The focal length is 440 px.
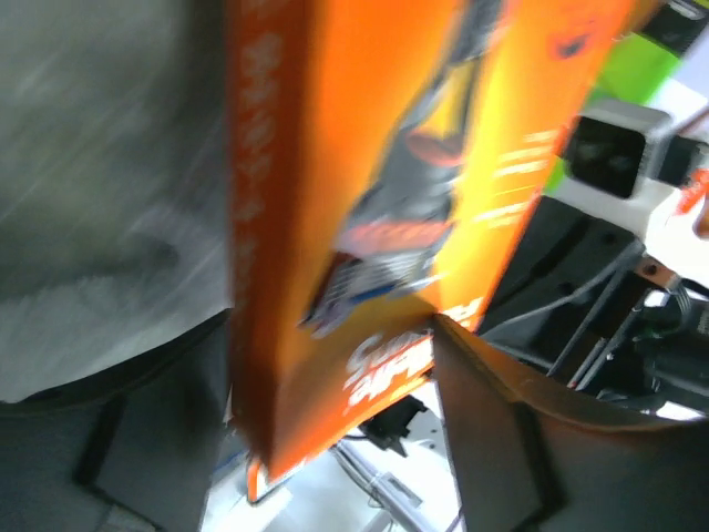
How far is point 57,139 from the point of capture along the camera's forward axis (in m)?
0.075

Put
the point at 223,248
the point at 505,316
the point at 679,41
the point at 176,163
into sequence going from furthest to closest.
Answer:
the point at 679,41 > the point at 505,316 > the point at 223,248 > the point at 176,163

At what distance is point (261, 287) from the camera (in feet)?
0.310

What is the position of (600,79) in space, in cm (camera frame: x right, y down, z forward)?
(18.0, -13.7, 31.1)

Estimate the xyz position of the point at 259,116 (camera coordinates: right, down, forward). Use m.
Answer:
(-0.016, -0.026, 0.075)

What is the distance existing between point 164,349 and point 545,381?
0.280 feet

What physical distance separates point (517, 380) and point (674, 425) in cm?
4.7

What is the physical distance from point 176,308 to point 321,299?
0.241 ft

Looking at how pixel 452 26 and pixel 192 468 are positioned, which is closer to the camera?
pixel 452 26

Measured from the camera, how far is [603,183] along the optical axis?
0.233m

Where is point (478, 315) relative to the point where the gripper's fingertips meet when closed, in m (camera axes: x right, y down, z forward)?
(0.055, 0.001, 0.021)

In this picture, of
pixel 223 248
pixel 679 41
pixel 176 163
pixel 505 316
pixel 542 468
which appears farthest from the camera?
pixel 679 41

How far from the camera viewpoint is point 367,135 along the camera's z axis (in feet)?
0.268

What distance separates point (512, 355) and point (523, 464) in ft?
0.517

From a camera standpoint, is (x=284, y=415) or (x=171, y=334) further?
(x=171, y=334)

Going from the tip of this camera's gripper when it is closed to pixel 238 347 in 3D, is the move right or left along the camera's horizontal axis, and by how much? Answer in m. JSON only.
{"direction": "left", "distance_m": 0.023}

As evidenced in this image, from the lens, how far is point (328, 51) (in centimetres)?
6.7

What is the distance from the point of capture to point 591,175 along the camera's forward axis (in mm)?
236

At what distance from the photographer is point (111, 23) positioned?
0.227ft

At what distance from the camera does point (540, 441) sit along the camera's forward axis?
0.202 ft

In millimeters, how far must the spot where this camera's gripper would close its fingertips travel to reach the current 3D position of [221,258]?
45

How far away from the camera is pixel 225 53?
9.1cm

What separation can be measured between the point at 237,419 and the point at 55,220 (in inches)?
2.83

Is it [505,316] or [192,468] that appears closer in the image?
[192,468]

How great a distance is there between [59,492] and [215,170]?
0.080 metres

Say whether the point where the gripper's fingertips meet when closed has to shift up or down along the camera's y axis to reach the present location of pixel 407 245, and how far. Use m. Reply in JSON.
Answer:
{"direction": "up", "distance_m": 0.024}

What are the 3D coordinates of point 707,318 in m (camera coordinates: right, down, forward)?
(0.202, 0.028, 0.244)
